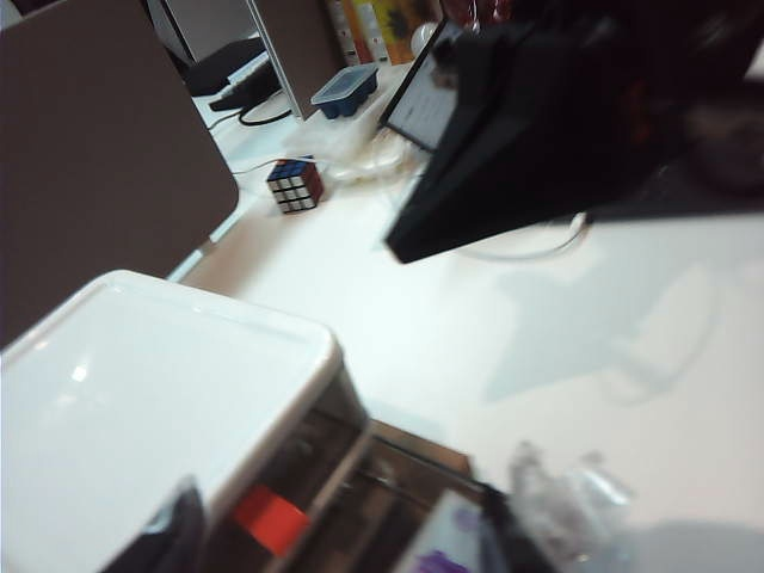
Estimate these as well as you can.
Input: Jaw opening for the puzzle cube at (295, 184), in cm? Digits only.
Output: 7.6
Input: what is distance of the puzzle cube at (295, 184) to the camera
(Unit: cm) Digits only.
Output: 74.9
